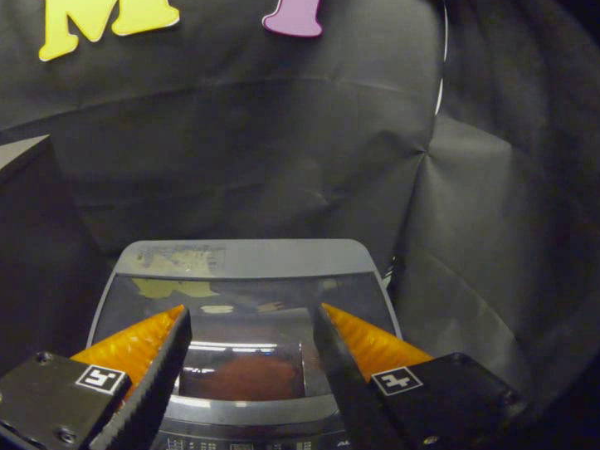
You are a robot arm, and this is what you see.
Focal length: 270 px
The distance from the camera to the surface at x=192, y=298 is 300 millimeters.
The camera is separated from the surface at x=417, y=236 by 692 millimeters.
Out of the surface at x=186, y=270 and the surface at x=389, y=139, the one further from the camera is the surface at x=389, y=139.
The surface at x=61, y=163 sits 486 millimeters from the camera.
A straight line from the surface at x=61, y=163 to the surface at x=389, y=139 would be 869 millimeters long.
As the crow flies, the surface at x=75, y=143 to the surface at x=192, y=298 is 568 millimeters.
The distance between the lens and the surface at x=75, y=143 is 461 millimeters.
